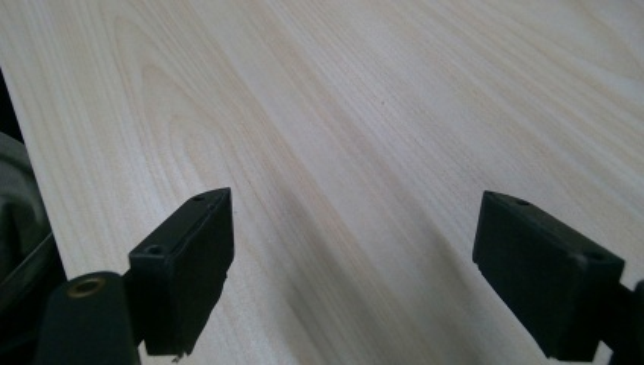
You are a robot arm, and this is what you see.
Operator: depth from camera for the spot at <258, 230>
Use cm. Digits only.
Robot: 13.3
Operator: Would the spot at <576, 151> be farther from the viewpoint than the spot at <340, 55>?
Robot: No.
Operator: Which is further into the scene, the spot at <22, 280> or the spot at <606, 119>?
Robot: spot at <22, 280>
